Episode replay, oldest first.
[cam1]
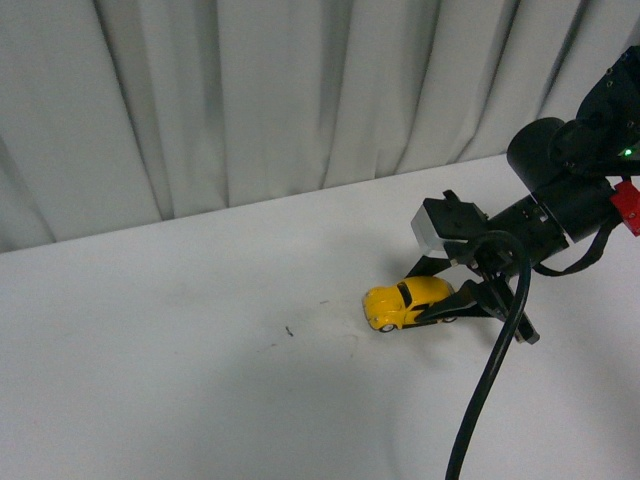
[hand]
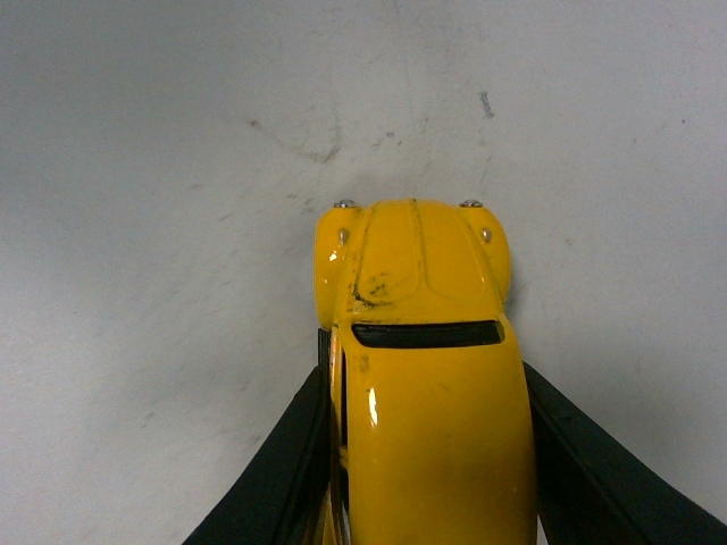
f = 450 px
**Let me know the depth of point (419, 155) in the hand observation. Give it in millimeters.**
134

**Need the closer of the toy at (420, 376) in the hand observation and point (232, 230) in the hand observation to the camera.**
toy at (420, 376) in the hand observation

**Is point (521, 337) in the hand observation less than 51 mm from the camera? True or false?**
false

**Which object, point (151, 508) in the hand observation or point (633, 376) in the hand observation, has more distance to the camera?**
point (633, 376) in the hand observation

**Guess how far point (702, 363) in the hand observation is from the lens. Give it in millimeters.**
132

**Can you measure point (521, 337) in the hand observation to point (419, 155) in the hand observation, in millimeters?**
60

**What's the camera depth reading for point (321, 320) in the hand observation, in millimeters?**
100

